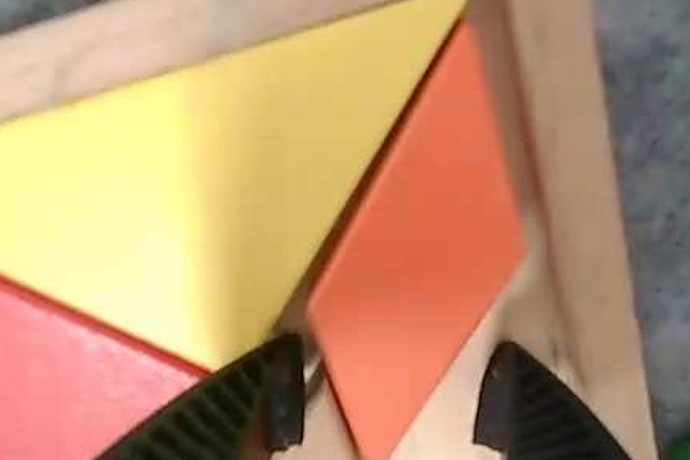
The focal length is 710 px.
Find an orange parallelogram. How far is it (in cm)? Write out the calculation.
Pixel: (421, 291)
Opposite edges: (356, 211), (501, 294)
Apparent size = sqrt((501 - 356)**2 + (294 - 211)**2) = 167 px
Real size ~ 2.7 cm
Distance from the camera = focal length * real size / apparent size = 710 * 2.7 / 167 = 11.5 cm
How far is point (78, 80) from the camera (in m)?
0.098
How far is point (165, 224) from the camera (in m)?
0.106
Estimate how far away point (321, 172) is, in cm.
10.3
